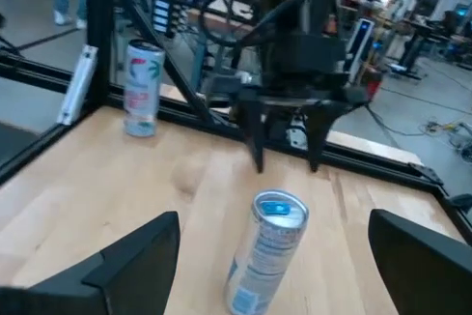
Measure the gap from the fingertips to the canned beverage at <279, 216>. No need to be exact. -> I'd put it at 15 centimetres.
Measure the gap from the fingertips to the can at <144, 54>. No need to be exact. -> I'd put it at 44 centimetres.
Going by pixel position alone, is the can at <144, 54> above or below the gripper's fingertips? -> In the shot, the can at <144, 54> is above the gripper's fingertips.
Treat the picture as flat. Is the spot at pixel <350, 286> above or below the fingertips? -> In the picture, the spot at pixel <350, 286> is below the fingertips.
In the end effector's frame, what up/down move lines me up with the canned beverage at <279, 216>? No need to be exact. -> You'd move 7 centimetres down.
